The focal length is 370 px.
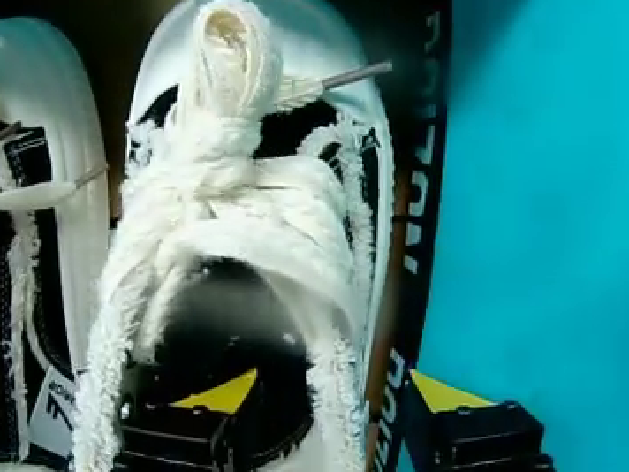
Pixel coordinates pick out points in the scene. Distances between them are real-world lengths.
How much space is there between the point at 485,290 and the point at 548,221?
1.32 inches

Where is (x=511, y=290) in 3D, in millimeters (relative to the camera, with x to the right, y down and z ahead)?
(57, 16, 96)

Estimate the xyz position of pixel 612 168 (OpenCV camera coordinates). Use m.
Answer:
(0.065, -0.015, 0.062)

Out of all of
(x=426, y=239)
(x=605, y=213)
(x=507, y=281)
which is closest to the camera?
(x=605, y=213)

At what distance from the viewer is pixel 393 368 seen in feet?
0.549

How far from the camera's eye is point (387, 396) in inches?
6.69

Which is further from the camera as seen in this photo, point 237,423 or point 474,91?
point 474,91

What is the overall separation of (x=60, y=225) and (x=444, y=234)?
0.147m

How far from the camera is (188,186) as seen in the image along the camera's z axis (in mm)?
83

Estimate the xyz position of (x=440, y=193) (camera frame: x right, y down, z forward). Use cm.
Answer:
(4.8, -1.6, 13.5)

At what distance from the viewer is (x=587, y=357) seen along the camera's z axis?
0.218ft

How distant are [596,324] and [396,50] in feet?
0.436

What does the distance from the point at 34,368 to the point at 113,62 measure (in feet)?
0.446

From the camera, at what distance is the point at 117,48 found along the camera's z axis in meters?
0.139

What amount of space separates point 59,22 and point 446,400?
0.746ft

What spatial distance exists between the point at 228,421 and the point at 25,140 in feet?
0.391

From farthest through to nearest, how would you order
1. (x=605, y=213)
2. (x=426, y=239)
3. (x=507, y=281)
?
1. (x=426, y=239)
2. (x=507, y=281)
3. (x=605, y=213)

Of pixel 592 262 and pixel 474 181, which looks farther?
pixel 474 181

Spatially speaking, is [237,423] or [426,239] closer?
[237,423]

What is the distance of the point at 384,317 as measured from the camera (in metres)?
0.170

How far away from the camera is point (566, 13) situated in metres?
0.068

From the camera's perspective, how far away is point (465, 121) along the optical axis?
12.0cm

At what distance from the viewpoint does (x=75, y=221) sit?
5.08 inches
